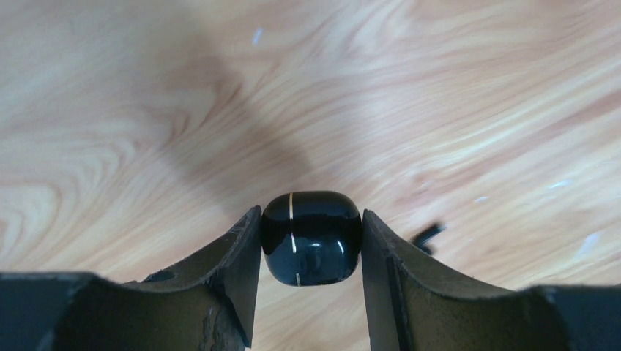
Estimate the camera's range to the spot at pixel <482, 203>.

0.227 m.

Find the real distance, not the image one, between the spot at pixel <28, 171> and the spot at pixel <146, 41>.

0.082 m.

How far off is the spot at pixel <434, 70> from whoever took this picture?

0.163 m.

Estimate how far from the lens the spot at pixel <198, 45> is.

0.131 m.

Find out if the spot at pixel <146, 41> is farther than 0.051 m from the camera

Yes.

